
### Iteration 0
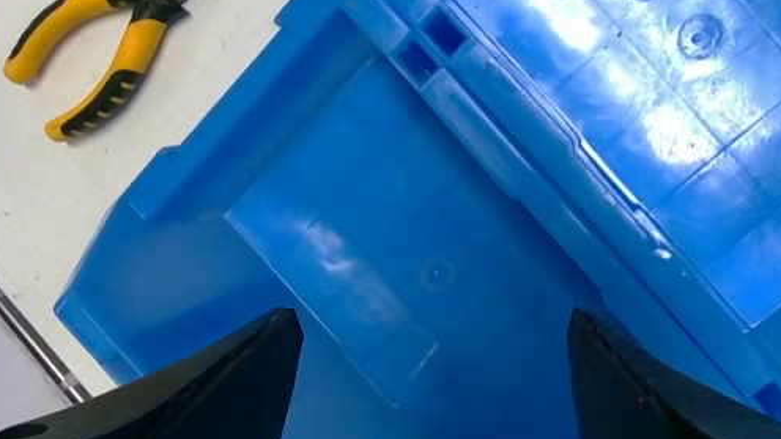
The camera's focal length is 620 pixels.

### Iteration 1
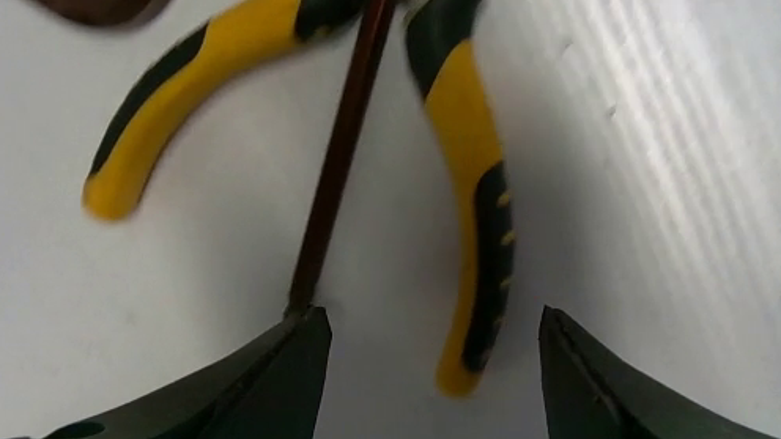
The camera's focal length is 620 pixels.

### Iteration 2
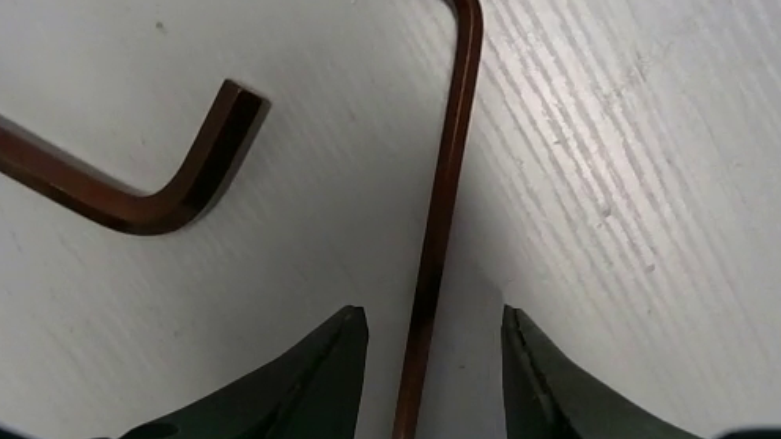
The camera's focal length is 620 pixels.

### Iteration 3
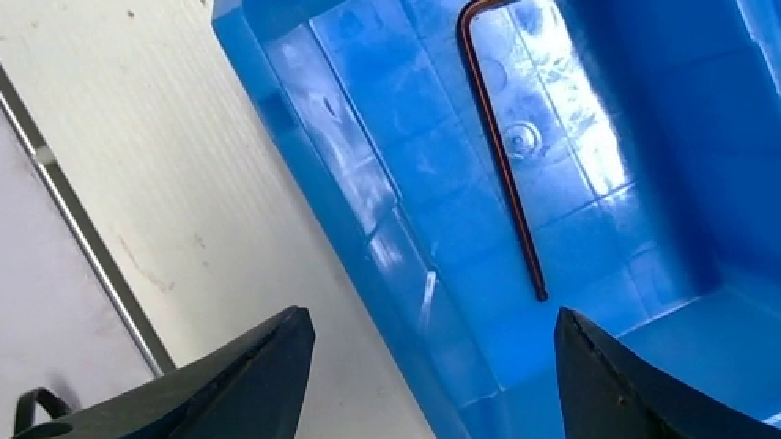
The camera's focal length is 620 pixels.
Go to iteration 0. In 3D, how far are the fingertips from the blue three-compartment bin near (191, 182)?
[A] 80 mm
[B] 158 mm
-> [B] 158 mm
